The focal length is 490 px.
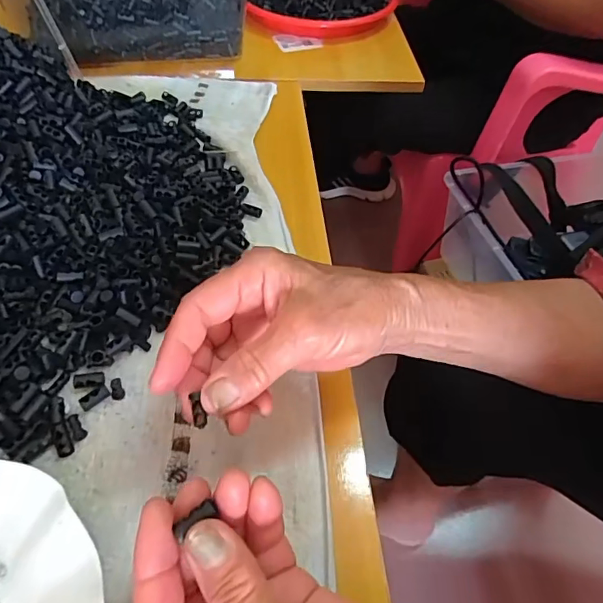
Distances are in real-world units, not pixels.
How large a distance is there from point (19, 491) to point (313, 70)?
53.4 cm

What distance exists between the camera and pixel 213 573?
0.206 meters

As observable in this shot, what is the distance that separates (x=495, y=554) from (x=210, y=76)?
2.504 ft

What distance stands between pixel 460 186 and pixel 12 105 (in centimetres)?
53.7

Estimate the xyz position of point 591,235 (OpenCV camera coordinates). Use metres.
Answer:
(0.422, -0.100, 0.709)

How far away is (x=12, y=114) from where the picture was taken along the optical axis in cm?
37.7

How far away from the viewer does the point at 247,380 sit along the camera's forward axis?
0.245m

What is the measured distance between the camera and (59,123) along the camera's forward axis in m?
0.388

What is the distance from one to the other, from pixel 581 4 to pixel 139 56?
581 millimetres

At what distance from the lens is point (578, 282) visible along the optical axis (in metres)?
0.360

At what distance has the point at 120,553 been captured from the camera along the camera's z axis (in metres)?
0.277

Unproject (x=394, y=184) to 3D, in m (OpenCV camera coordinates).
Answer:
(0.221, -0.284, 1.140)

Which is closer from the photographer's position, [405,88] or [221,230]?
[221,230]

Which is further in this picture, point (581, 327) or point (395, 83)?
point (395, 83)

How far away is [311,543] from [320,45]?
23.02 inches

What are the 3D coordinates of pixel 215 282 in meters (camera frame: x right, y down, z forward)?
(-0.045, -0.011, 0.256)

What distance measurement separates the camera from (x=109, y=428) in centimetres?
31.3

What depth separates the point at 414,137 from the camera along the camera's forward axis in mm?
727

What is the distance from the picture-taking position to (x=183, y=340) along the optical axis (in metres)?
0.254

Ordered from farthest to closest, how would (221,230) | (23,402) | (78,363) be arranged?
1. (221,230)
2. (78,363)
3. (23,402)

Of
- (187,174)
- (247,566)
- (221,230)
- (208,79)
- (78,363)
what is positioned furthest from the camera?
(208,79)

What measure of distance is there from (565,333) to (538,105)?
48.3 cm

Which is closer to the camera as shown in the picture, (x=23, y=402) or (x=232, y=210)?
(x=23, y=402)
